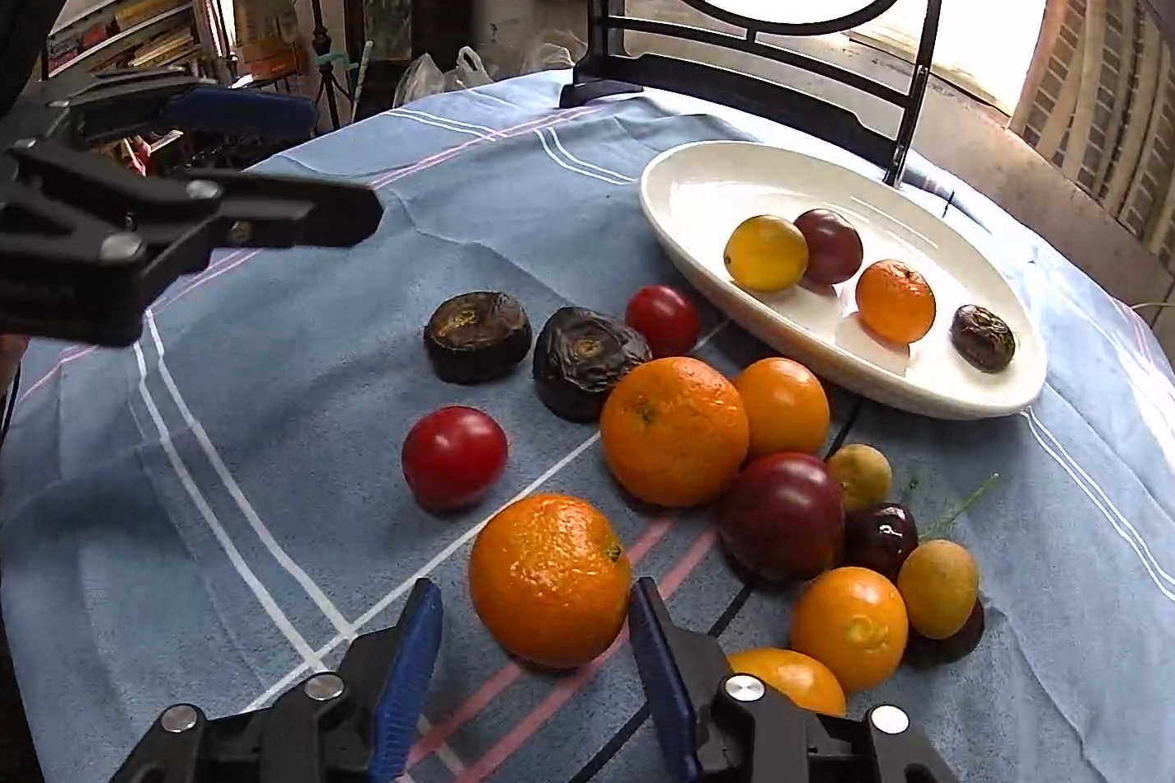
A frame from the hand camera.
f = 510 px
With depth measured from the camera, does `depth(the orange near (x=673, y=420)) < depth(the small dark brown round fruit near (x=833, y=242))` hold? Yes.
Would the right arm have the shorter reach to the small yellow fruit near (x=764, y=250), if arms stood at the photo's left and right edges? Yes.
If y coordinates were measured upward from the bottom edge of the photo, which of the small yellow-orange round fruit near (x=801, y=677) or the small dark brown round fruit near (x=833, y=242) would have the smaller y? The small yellow-orange round fruit.
